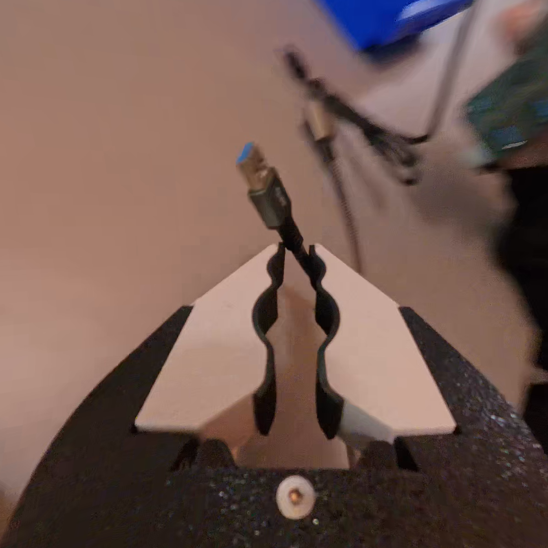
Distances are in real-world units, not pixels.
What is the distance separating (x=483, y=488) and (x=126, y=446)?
2.57 inches

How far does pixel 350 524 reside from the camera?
0.149 ft

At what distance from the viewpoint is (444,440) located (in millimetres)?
59

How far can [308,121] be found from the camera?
0.267 meters

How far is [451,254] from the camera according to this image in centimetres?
29.1

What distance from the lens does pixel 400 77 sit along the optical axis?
341 mm

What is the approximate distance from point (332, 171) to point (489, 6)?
54.4 cm

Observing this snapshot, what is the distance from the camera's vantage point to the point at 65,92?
0.197m

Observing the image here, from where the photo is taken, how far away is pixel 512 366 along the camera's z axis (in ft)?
0.918

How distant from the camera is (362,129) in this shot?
274 millimetres

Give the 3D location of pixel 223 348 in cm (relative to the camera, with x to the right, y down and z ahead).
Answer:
(-1.3, 1.9, 8.3)

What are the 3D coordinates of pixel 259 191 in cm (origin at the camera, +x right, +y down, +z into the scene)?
(-0.5, -3.0, 11.6)

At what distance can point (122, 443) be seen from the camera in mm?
63

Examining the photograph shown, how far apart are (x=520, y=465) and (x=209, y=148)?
22.7 cm

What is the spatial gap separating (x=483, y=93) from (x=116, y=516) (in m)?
0.255

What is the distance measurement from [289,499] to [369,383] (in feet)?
0.099

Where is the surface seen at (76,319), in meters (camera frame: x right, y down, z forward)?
(-0.098, 0.023, 0.168)

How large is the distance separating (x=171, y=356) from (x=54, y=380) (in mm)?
113
